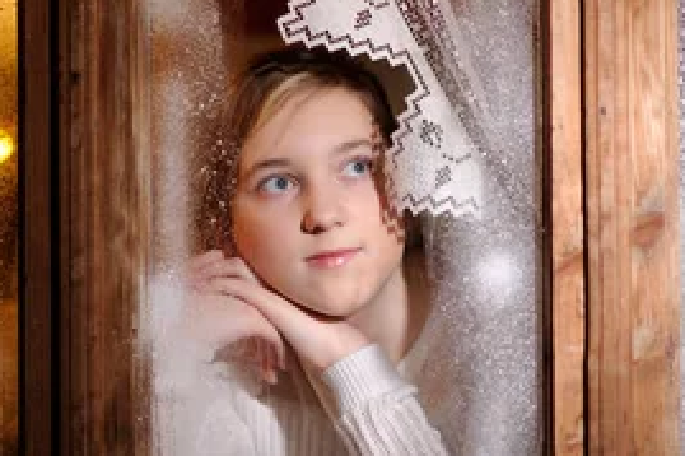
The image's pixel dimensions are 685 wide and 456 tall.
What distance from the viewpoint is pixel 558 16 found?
2476mm

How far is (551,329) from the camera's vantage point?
8.24 feet

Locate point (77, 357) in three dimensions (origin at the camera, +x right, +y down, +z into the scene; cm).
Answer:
(-57, 28, 256)

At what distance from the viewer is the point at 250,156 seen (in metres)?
2.59

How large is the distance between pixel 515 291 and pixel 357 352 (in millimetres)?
371

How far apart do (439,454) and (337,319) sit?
37cm

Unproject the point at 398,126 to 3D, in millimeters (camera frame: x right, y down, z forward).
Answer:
(123, -223, 2561)

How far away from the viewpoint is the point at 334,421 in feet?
8.57

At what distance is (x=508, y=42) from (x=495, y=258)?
47 centimetres

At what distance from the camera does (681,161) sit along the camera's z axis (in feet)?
8.26

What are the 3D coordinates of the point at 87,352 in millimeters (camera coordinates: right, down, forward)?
(-547, 266, 2562)

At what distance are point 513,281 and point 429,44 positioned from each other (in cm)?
55

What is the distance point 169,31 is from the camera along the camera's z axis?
2577 millimetres

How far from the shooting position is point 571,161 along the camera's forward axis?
8.19 feet

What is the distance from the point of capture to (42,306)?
2576 mm

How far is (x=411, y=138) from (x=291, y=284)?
414mm

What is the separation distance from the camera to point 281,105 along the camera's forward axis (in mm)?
2574

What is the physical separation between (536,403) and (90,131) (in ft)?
3.70
